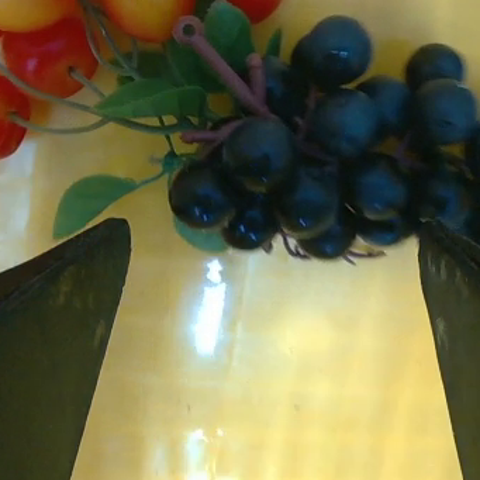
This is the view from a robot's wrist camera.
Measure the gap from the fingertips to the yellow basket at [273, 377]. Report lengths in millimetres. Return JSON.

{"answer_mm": 81}

